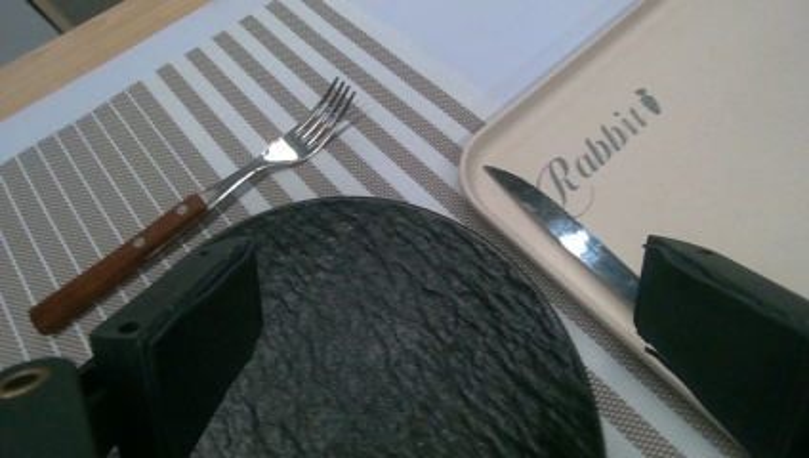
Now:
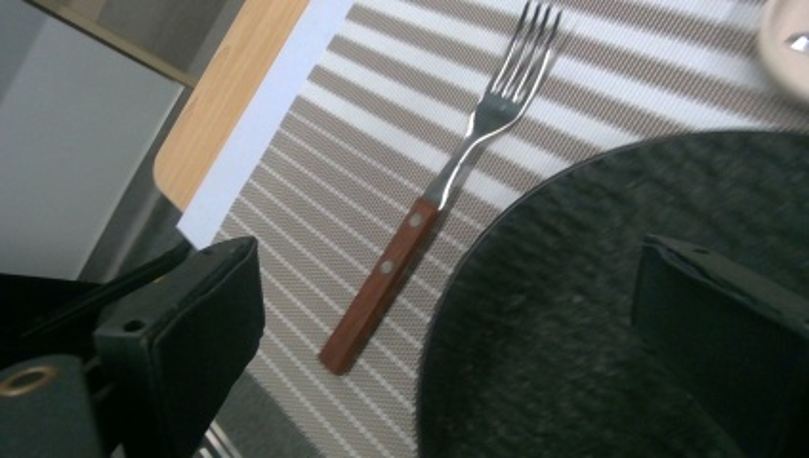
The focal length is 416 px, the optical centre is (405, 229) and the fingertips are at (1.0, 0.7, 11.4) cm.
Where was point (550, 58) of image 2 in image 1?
[344, 126]
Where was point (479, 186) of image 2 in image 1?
[252, 201]
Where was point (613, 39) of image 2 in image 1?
[389, 129]
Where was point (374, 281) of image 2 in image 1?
[123, 252]
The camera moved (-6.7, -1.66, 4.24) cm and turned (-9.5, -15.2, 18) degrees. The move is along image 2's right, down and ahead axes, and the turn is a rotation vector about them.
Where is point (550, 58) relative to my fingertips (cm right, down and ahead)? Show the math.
Same point in image 1: (344, 126)
Lens distortion: small
Corrected for the turn = (344, 126) rotated by (9.5, 15.2, -18) degrees = (412, 60)
Disparity in x = 412 - 550 = -138 px
Pixels from centre = 412 - 405 = 7 px
Depth = (focal length · move right - pixels from centre · move ahead) / disparity = (416 · (-6.7) - 7 · 4.24) / (-138) = (-2787.2 - 29.68) / (-138) = -2816.88 / (-138) = 20.4 cm
Right of the camera = (x - centre x) · depth / focal length = (550 - 405) · 20.4 / 416 = 7.1 cm
Down from the camera = (y - centre y) · depth / focal length = (58 - 229) · 20.4 / 416 = -8.4 cm
Offset = (right, down, depth) - fingertips = (7.1, -8.4, 20.4) - (1.0, 0.7, 11.4) = (6.1, -9.1, 9.0) cm
Between the fingers? no
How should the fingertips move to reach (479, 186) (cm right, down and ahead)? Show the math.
Same point in image 1: (252, 201)
Lens distortion: small
Corrected for the turn = (252, 201) rotated by (9.5, 15.2, -18) degrees = (354, 165)
Disparity in x = 354 - 479 = -125 px
Pixels from centre = 354 - 405 = -51 px
Depth = (focal length · move right - pixels from centre · move ahead) / disparity = (416 · (-6.7) - (-51) · 4.24) / (-125) = (-2787.2 - (-216.24)) / (-125) = -2570.96 / (-125) = 20.6 cm
Right of the camera = (x - centre x) · depth / focal length = (479 - 405) · 20.6 / 416 = 3.7 cm
Down from the camera = (y - centre y) · depth / focal length = (186 - 229) · 20.6 / 416 = -2.1 cm
Offset = (right, down, depth) - fingertips = (3.7, -2.1, 20.6) - (1.0, 0.7, 11.4) = (2.7, -2.8, 9.2) cm
Between the fingers? no
